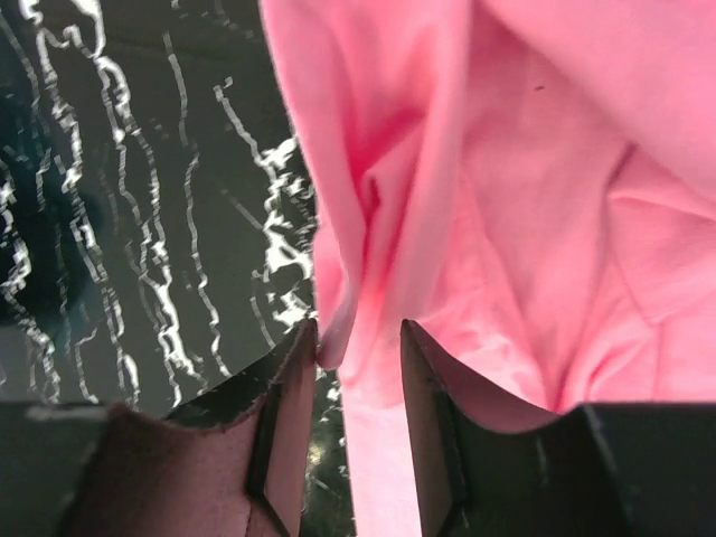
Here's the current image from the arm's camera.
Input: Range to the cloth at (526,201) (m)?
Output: 0.165m
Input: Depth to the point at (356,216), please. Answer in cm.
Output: 16.9cm
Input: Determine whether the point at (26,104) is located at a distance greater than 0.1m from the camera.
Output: yes
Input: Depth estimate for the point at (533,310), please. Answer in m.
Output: 0.171m
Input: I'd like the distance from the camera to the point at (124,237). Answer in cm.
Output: 27.7cm
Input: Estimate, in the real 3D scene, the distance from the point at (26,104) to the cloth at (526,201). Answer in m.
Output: 0.311m
